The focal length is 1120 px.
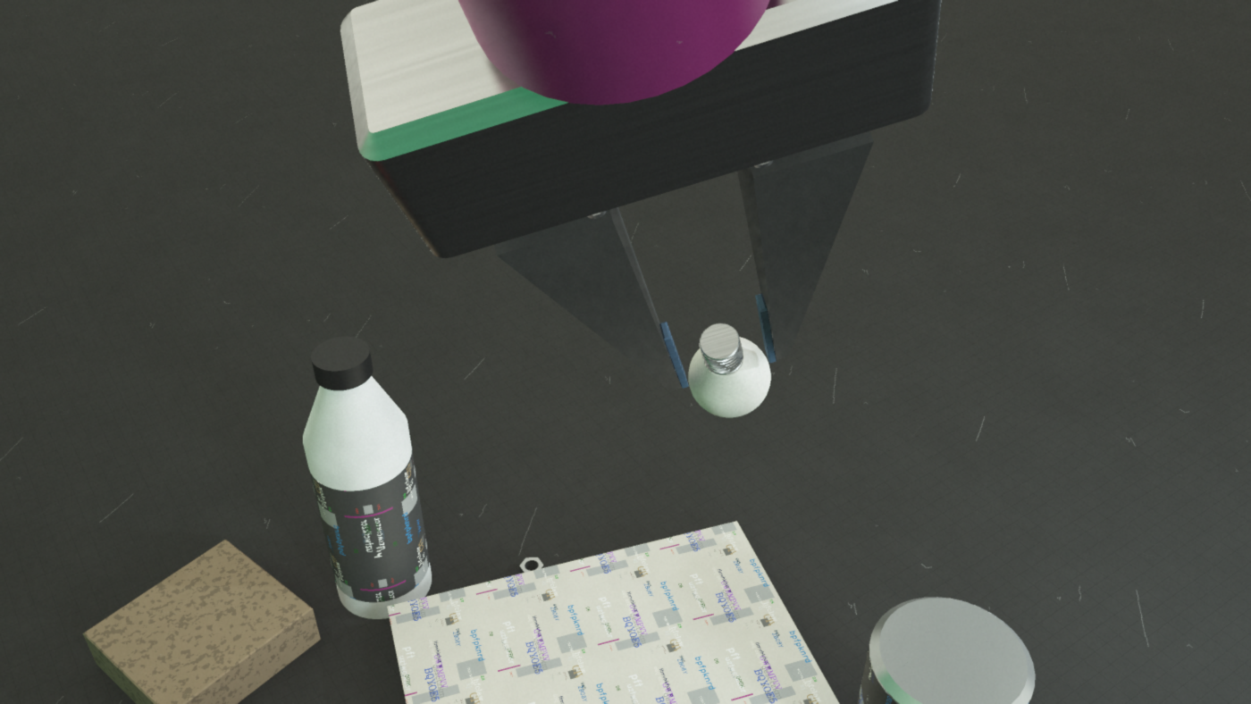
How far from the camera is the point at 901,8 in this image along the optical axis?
18.2 cm

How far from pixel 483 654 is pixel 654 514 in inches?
6.52

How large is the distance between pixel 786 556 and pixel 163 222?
673 mm

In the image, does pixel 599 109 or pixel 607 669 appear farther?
pixel 607 669

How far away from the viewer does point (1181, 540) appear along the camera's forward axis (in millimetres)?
715

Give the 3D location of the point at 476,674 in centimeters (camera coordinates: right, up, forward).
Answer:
(-8.0, -17.4, 60.4)

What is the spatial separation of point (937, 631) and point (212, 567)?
0.414m

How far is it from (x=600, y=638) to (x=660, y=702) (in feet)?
0.175

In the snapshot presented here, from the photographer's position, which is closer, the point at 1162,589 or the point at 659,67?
the point at 659,67

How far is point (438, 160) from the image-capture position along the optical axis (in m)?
0.190

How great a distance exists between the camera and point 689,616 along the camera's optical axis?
0.635m

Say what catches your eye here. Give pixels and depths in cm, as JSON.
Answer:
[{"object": "bottle", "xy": [365, 483], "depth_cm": 60.1}, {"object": "box", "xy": [204, 632], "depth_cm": 62.2}]

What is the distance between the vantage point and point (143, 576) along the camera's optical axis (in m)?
0.693

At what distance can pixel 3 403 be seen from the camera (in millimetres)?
828

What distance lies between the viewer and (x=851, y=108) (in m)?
0.203

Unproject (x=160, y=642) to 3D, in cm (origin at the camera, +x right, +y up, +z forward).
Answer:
(-25.7, -16.1, 61.7)

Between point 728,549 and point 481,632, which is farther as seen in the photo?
point 728,549

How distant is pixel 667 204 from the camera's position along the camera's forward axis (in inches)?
41.83
